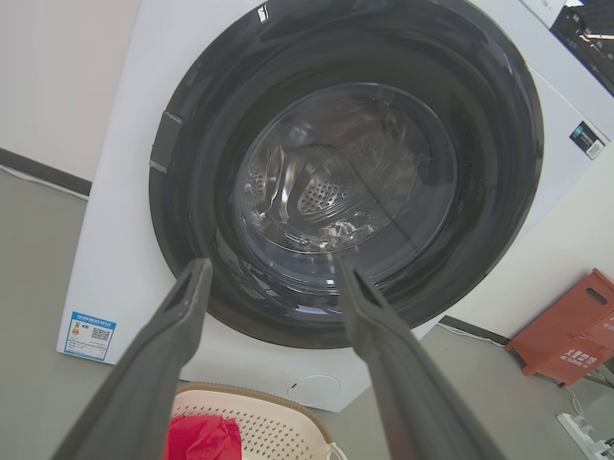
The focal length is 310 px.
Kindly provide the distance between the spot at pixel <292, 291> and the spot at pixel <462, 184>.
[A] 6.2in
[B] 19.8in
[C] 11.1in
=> C
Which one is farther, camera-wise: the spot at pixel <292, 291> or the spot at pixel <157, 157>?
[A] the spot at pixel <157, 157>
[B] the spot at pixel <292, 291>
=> B
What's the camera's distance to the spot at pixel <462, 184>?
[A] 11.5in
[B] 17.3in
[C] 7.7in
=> B
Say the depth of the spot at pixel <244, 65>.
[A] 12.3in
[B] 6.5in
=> A
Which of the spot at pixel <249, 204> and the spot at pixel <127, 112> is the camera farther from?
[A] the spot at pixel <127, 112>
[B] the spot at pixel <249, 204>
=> B
